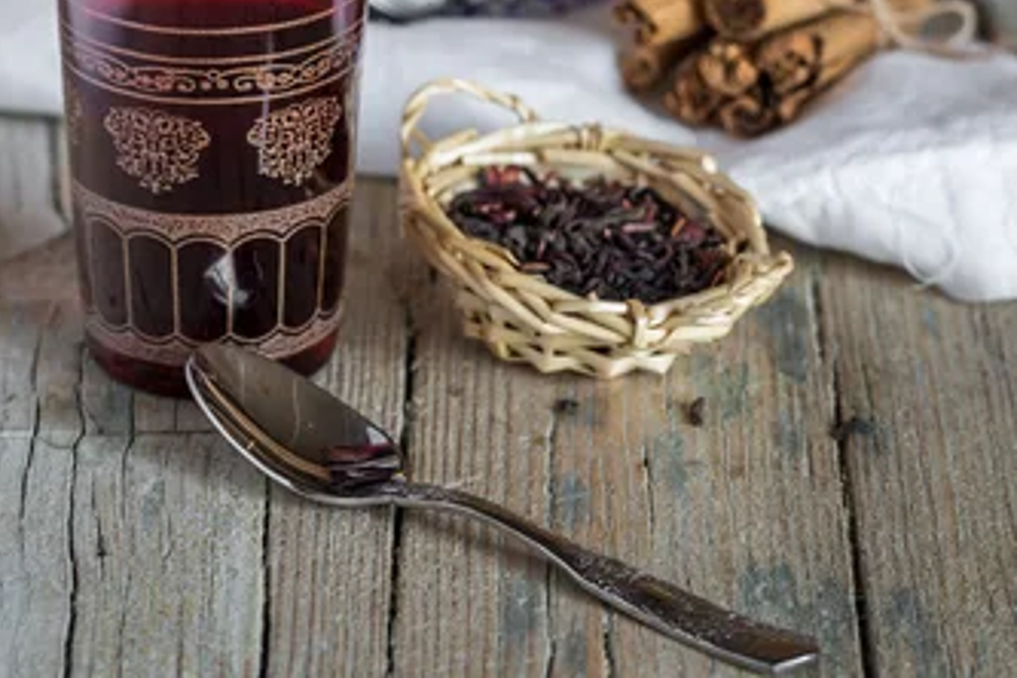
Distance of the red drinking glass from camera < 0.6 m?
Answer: No.
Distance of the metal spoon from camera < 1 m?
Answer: Yes.
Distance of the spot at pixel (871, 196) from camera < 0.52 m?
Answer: No.
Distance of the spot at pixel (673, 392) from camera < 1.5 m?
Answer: Yes.
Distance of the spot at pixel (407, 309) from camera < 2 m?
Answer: Yes.
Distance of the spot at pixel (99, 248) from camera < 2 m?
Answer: Yes.
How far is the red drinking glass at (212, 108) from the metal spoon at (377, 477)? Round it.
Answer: 0.07 m.
